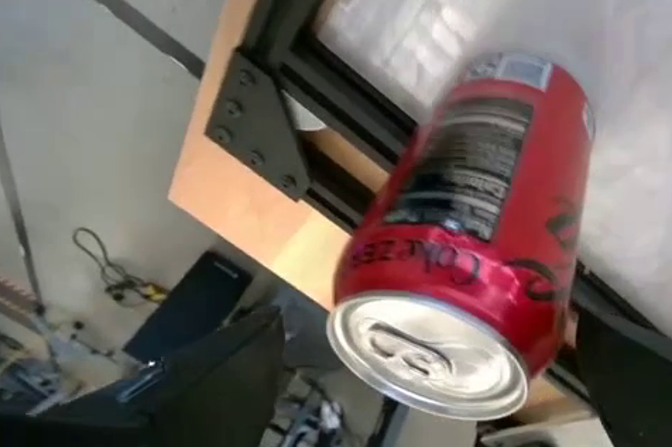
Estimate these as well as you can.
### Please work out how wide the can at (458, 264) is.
The physical width of the can at (458, 264) comes out to 57 mm.

